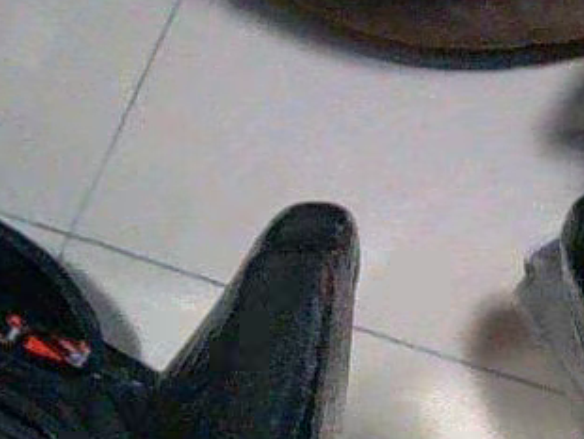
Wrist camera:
Of pixel (72,302) and pixel (321,61), the lower depth value goes to pixel (72,302).
Comparing pixel (549,98) with pixel (106,119), the nearer to the camera is pixel (549,98).
From the viewpoint of this photo, pixel (70,238) is 30.5 inches away.
Seen from the camera, pixel (149,187) lies at a depth of 30.2 inches.
From the viewpoint of this photo, pixel (332,172) is 27.9 inches away.
The straight-line distance between pixel (549,98) and pixel (70,238) is 18.6 inches.
